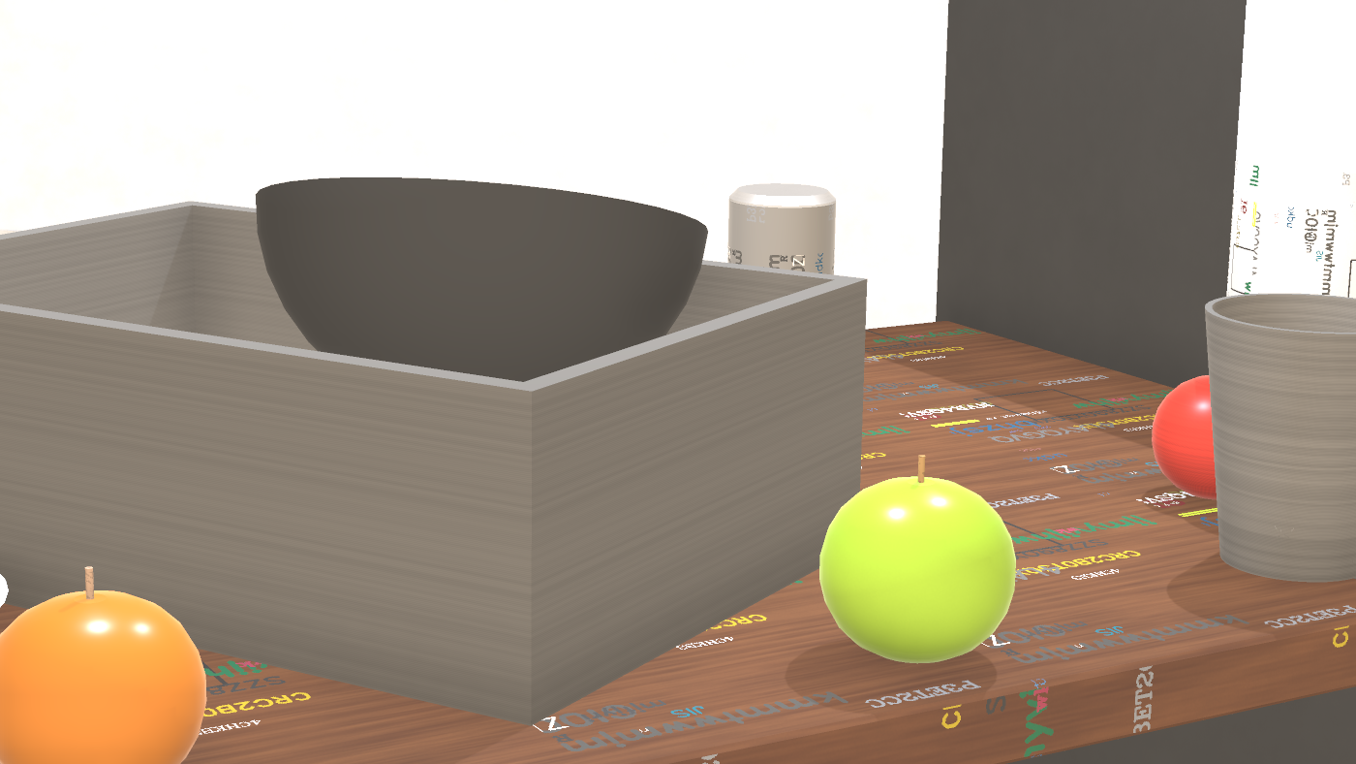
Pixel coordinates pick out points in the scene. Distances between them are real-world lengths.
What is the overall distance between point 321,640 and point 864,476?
373 mm

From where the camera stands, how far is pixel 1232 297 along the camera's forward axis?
1.06 meters

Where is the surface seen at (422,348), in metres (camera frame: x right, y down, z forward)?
(-0.100, -0.013, 0.947)

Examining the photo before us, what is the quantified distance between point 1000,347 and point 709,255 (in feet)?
7.24

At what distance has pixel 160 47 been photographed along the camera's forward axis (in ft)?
11.70

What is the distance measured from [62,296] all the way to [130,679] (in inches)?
17.02

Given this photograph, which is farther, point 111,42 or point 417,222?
point 111,42

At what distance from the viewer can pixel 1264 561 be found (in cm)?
102.9

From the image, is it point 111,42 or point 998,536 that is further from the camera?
point 111,42

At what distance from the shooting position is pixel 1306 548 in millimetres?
1020

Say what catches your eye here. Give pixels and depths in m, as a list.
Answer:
- cup [1284, 433]: 1.006 m

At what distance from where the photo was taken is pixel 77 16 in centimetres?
354.9

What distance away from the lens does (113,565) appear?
36.75 inches

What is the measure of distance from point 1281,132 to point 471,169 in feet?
8.43

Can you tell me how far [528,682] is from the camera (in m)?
0.84

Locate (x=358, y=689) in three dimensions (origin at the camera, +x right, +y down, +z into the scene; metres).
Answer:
(-0.116, 0.112, 0.878)

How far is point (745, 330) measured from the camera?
0.95 metres

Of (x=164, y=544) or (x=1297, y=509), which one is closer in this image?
(x=164, y=544)
